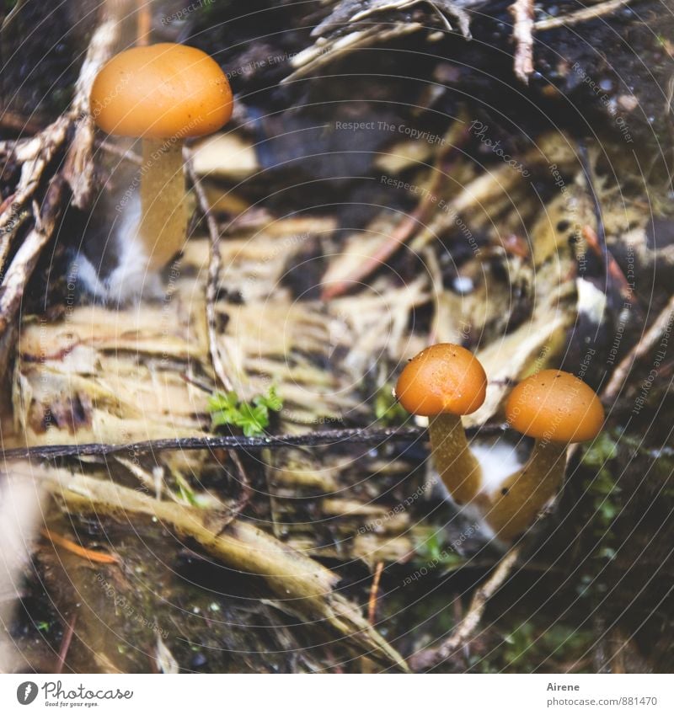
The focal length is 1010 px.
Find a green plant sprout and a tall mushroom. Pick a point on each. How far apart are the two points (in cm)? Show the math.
Green plant sprout: pixel (243, 411), depth ~ 14.5 cm
Tall mushroom: pixel (163, 127), depth ~ 12.9 cm
Offset across the image ~ 3.8 cm
Depth offset = 14.5 - 12.9 = 1.6 cm
Straight-line distance = sqrt(offset across the image**2 + depth offset**2) = sqrt(3.8**2 + 1.6**2) = 4.1 cm
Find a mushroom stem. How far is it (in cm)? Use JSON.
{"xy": [162, 200], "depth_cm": 14.1}
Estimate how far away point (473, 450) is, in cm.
13.9
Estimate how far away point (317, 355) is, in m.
0.148
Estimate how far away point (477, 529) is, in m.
0.138
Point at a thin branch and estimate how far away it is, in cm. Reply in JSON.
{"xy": [211, 322], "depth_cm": 14.7}
